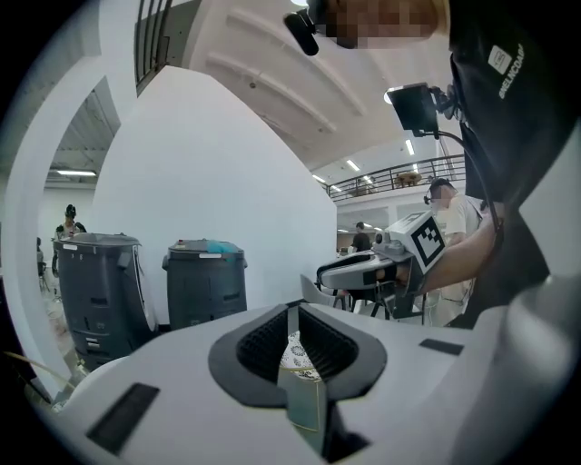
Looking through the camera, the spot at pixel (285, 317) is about 3.7 inches away.
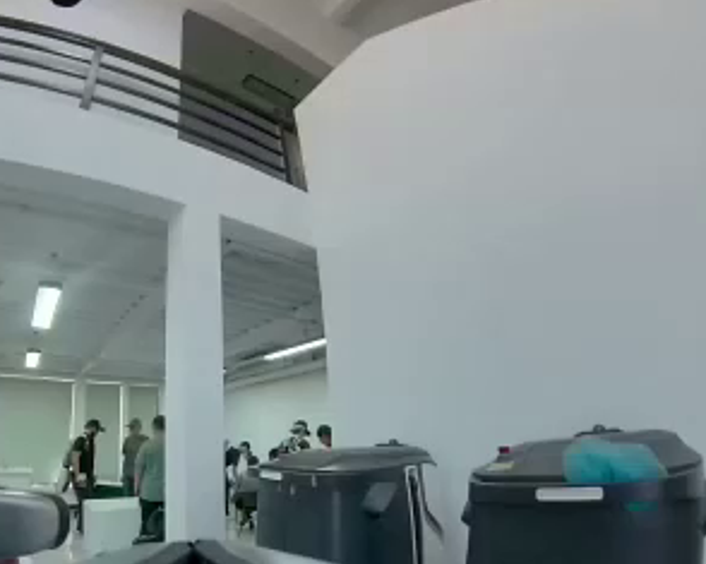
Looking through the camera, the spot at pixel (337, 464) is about 45.5 inches away.
